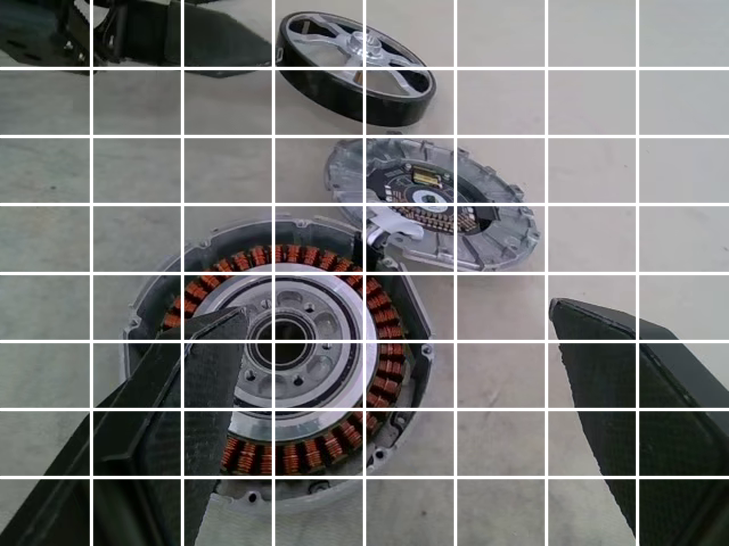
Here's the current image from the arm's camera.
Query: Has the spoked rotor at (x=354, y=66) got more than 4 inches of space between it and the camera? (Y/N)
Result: Y
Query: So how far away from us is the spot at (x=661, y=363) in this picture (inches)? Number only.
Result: 2.6
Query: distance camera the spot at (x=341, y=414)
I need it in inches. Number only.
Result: 3.9
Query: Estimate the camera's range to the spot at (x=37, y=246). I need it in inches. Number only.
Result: 5.0
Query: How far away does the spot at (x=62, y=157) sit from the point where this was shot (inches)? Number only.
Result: 5.9
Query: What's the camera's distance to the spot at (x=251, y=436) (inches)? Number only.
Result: 3.6
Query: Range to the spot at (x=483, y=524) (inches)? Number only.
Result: 3.9
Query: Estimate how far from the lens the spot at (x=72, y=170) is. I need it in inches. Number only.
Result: 5.8
